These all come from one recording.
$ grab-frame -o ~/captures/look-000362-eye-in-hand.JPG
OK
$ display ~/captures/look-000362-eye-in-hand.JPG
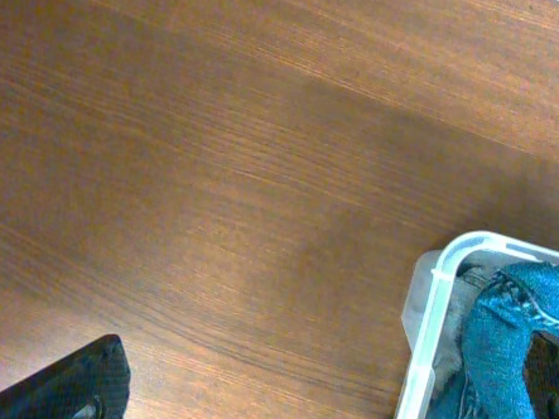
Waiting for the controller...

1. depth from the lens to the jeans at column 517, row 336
9.4 inches
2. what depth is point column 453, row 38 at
14.5 inches
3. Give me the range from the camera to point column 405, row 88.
14.7 inches
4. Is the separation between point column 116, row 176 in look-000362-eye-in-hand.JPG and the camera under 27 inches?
Yep
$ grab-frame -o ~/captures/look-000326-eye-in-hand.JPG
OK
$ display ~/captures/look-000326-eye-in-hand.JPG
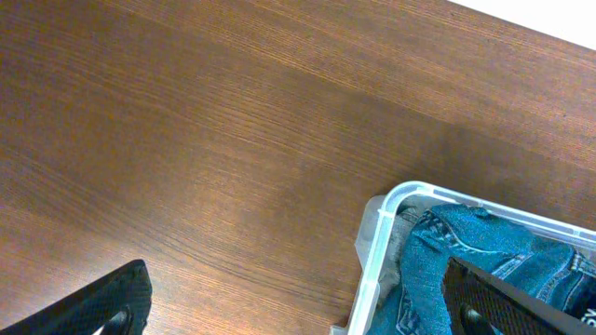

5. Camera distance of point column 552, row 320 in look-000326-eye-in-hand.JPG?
2.3 inches
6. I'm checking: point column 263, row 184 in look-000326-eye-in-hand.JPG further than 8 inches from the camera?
Yep
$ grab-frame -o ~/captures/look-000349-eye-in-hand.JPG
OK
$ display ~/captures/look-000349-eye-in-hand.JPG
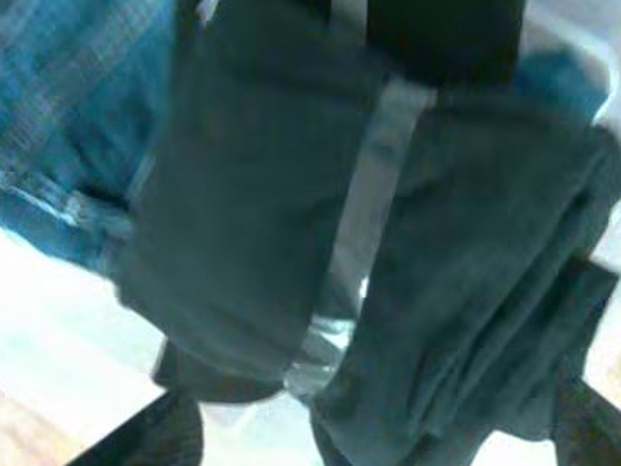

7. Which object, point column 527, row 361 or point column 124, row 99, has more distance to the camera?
Point column 124, row 99
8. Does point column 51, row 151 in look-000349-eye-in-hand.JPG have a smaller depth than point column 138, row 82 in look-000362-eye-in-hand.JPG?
Yep
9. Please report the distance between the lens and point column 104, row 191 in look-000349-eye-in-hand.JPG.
9.3 inches
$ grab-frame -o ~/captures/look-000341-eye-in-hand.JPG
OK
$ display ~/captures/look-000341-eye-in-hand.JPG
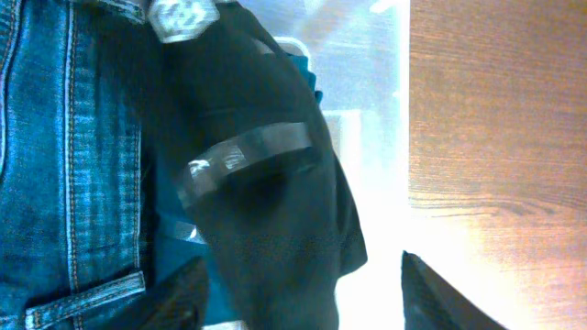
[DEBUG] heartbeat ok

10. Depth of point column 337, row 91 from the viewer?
12.0 inches
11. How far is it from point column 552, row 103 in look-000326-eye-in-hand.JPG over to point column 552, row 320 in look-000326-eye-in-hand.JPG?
17.3 inches
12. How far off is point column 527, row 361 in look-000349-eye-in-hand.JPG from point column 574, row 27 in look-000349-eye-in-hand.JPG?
7.9 inches
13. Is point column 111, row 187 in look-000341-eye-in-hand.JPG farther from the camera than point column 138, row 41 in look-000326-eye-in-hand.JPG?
Nope
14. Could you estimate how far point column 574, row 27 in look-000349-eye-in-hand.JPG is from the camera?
10.4 inches
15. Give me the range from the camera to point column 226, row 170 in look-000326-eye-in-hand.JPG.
14.8 inches
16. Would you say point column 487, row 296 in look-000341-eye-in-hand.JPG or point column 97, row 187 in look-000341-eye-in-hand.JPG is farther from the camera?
Point column 487, row 296 in look-000341-eye-in-hand.JPG
